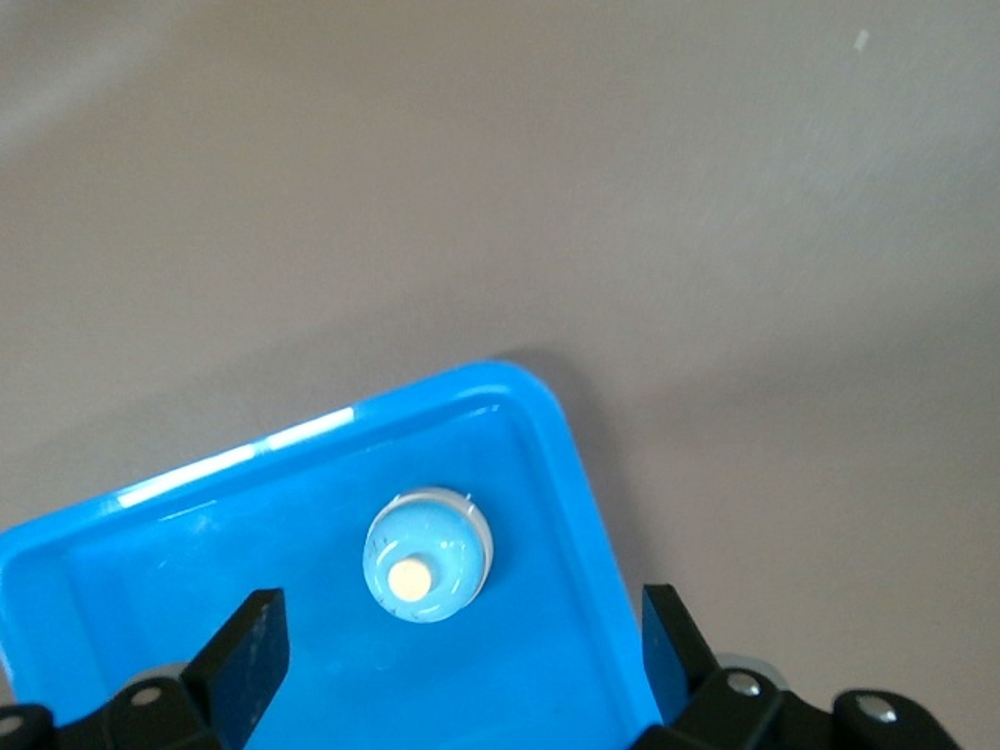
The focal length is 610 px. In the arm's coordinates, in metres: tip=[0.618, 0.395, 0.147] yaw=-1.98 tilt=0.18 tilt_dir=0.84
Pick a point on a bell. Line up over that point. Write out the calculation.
Bell: pixel (425, 557)
Spot straight below the gripper: (529, 477)
Gap right in the image: about -0.044 m
Gap up in the image: about -0.030 m
Image right, in the arm's axes = (cos(yaw), sin(yaw)) = (cos(-1.98), sin(-1.98)) = (-0.398, -0.917)
Image up, in the arm's axes = (-sin(yaw), cos(yaw)) = (0.917, -0.398)
Move = gap right * image right + gap up * image up = -0.044 * (-0.398, -0.917) + (-0.030) * (0.917, -0.398) = (-0.010, 0.052) m
Goal = tip + move = (0.618, 0.395) + (-0.010, 0.052) = (0.608, 0.447) m
Length of the move = sqrt((-0.010)^2 + 0.052^2) = 0.053 m
Lined up before moving (within 0.02 m)? 0.053 >= 0.02, so no
